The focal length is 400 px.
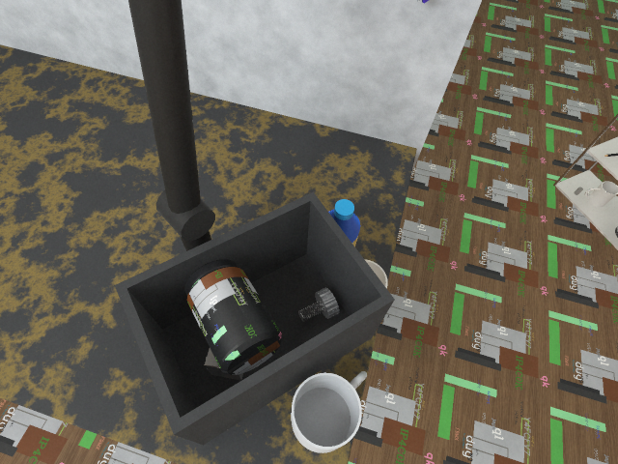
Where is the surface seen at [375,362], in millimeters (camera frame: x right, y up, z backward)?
(210, -411, -1261)

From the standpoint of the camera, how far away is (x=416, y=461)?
1.122 meters

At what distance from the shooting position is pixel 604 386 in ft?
4.105

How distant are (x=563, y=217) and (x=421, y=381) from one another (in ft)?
3.007

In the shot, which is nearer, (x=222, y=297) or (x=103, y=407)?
(x=222, y=297)

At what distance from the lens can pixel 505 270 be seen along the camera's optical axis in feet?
4.762

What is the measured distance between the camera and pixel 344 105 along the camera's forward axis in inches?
33.50

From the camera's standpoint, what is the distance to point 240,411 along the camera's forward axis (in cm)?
52.8

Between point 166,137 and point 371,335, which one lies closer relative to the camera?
point 166,137

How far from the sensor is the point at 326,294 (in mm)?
645

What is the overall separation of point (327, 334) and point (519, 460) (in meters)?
1.013

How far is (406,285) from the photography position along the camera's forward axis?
140.3 centimetres

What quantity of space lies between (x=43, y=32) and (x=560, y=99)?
2134 millimetres

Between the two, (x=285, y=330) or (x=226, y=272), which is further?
(x=285, y=330)

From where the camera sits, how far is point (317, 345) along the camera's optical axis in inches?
18.89

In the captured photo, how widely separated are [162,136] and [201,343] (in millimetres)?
358

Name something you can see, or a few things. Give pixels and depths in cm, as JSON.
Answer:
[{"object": "jar", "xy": [232, 317], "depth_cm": 50.2}, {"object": "bolt", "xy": [322, 305], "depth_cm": 65.0}, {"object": "mug", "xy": [326, 411], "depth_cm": 59.5}]

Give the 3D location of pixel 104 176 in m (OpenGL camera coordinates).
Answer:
(-0.416, 0.113, -0.811)
